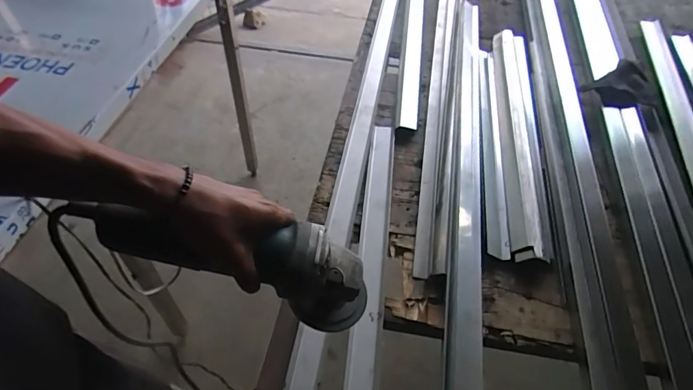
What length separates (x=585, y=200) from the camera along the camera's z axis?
737mm

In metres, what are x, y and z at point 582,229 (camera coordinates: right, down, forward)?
(0.379, 0.055, 0.699)

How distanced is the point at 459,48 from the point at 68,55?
829mm

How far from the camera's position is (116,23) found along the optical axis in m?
1.230

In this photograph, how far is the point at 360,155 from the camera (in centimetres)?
76.6

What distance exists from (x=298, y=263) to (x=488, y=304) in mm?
311

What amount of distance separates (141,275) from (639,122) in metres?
1.140

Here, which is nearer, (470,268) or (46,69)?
(470,268)

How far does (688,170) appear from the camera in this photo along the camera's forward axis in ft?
2.524

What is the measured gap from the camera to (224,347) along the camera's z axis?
137.4 centimetres

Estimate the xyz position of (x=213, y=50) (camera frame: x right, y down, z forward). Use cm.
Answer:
(-76.7, -83.8, 252.0)

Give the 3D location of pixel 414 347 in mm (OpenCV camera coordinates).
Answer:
(218, 487, 1392)

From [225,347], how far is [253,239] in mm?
1088

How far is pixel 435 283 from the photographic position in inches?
24.07

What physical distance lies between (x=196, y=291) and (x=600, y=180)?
3.940 feet

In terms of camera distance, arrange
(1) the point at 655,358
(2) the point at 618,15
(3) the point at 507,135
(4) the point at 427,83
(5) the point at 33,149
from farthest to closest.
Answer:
(2) the point at 618,15
(4) the point at 427,83
(3) the point at 507,135
(1) the point at 655,358
(5) the point at 33,149

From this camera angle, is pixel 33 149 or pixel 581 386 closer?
pixel 33 149

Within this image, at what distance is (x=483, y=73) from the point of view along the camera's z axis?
37.53 inches

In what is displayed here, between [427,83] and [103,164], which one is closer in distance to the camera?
[103,164]

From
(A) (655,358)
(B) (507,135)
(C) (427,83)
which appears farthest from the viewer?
(C) (427,83)

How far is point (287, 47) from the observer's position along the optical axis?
7.958 feet

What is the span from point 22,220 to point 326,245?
19.80 inches

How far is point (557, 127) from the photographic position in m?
0.827
